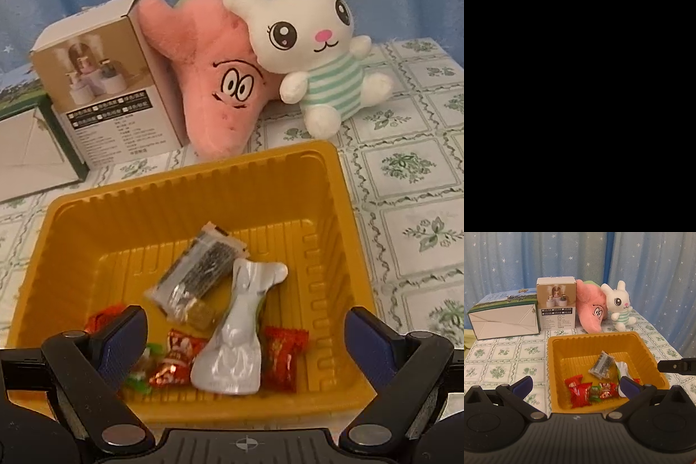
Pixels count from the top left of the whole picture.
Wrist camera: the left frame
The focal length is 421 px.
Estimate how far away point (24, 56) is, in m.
0.769
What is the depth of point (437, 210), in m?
0.341
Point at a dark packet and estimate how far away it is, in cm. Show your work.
Position in the image: (200, 278)
Edge pixels: (164, 311), (231, 235)
Size in pixels = √((231 - 164)² + (311 - 235)²) = 101 px
Actual size ≈ 8.5 cm
Distance from the camera = focal length × actual size / size in pixels = 421 × 8.5 / 101 = 35.4 cm
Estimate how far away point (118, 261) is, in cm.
39.3
